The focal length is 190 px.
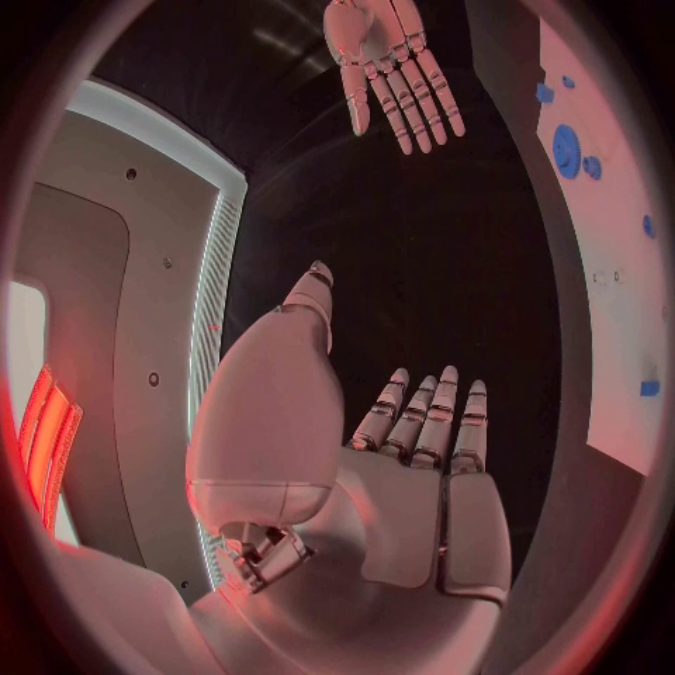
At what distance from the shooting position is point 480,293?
42.2 centimetres

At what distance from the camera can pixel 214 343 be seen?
1.09m

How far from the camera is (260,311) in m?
0.89

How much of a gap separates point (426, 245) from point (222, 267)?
4.110ft

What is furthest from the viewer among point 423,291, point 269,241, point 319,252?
point 269,241

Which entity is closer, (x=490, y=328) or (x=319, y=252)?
(x=490, y=328)

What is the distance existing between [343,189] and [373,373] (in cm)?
61.7

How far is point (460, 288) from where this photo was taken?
45.2 centimetres

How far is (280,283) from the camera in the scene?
32.92 inches

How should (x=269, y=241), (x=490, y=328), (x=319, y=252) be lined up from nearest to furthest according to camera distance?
(x=490, y=328) < (x=319, y=252) < (x=269, y=241)

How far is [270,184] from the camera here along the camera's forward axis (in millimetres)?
1063

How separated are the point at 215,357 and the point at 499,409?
4.627ft

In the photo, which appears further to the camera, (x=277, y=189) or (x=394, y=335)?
(x=277, y=189)

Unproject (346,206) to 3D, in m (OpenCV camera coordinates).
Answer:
(0.017, -0.428, 0.698)

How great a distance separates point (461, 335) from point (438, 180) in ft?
1.38

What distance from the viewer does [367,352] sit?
1.890ft

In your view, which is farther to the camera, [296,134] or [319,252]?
[296,134]

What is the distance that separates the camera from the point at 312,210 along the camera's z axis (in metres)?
0.80

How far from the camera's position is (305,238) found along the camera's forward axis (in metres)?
0.79

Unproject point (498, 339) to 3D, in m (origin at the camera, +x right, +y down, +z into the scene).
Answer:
(0.390, 0.000, 0.385)

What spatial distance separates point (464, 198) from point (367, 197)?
13.79 inches

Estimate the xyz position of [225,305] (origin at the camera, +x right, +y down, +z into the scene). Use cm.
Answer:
(-77.1, -17.8, 112.4)

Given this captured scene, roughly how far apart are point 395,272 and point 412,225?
0.14 m
